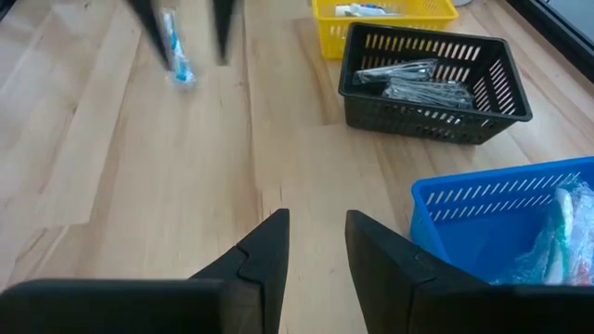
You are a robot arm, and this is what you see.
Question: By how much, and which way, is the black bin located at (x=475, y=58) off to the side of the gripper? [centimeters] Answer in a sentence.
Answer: Centering the tool tip on the black bin located at (x=475, y=58) calls for a sideways translation of 17.7 cm to the right.

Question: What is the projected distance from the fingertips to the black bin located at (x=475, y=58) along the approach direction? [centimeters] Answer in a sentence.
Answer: In the gripper's forward direction, the gap from the tips to the black bin located at (x=475, y=58) measures 23.4 cm.

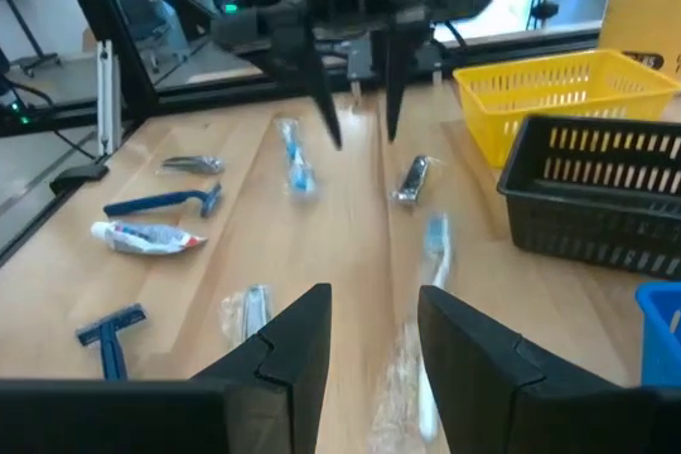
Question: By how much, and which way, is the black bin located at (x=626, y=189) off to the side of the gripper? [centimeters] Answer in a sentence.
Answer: Centering the tool tip on the black bin located at (x=626, y=189) calls for a sideways translation of 20.4 cm to the right.

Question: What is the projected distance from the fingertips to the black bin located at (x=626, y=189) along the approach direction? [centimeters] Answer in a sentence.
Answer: In the gripper's forward direction, the gap from the tips to the black bin located at (x=626, y=189) measures 20.3 cm.

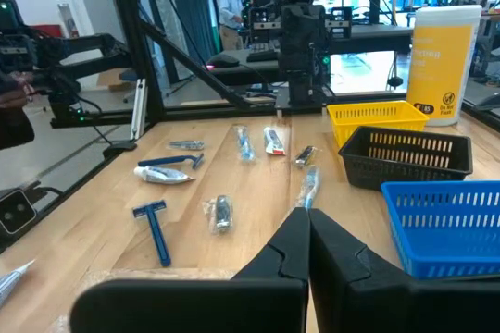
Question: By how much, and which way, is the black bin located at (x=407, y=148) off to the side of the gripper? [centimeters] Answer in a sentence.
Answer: Centering the tool tip on the black bin located at (x=407, y=148) calls for a sideways translation of 18.4 cm to the right.

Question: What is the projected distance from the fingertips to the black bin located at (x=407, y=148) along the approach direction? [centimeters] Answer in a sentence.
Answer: In the gripper's forward direction, the gap from the tips to the black bin located at (x=407, y=148) measures 35.1 cm.

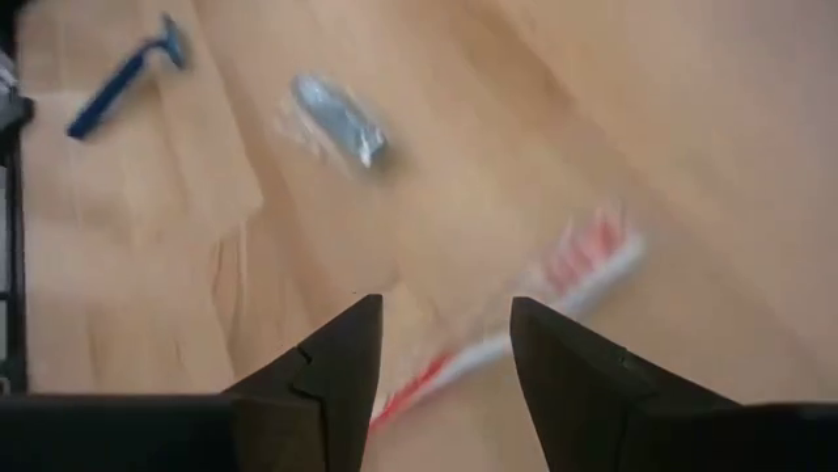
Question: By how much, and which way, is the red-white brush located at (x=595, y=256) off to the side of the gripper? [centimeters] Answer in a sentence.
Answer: Centering the tool tip on the red-white brush located at (x=595, y=256) calls for a sideways translation of 5.1 cm to the right.

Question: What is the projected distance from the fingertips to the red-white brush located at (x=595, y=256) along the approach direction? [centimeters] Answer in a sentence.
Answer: In the gripper's forward direction, the gap from the tips to the red-white brush located at (x=595, y=256) measures 3.7 cm.

